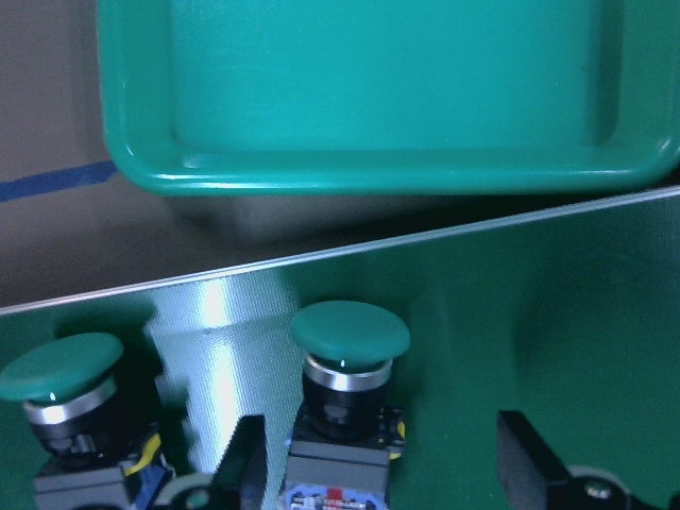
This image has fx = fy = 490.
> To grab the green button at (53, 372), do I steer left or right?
Left, I think.
